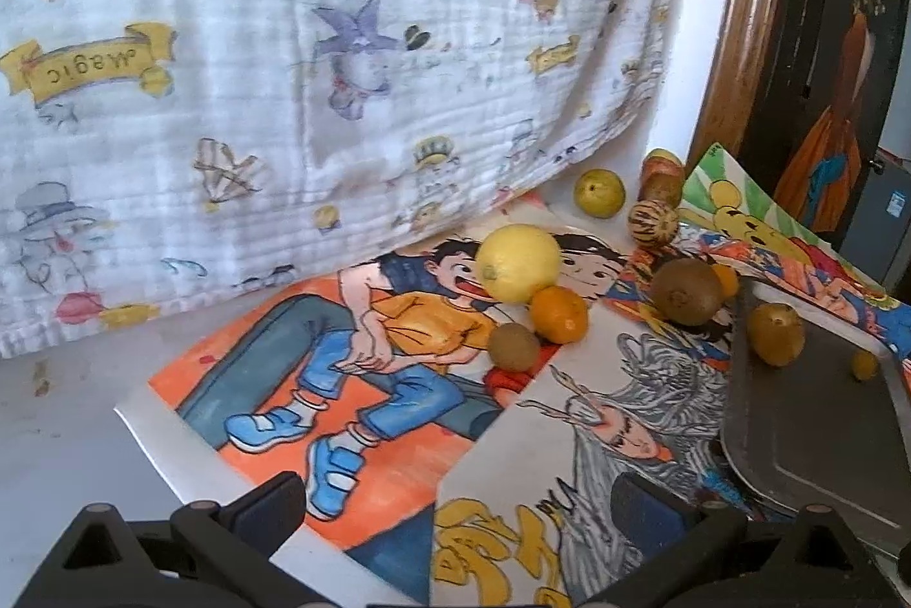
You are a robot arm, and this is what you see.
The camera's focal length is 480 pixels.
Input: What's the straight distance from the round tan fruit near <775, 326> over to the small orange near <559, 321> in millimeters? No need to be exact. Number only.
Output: 179
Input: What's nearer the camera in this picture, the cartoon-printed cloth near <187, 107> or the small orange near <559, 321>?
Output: cartoon-printed cloth
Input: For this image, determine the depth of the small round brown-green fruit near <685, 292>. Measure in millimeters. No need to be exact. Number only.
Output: 319
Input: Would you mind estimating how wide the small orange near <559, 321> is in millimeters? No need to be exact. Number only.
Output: 37
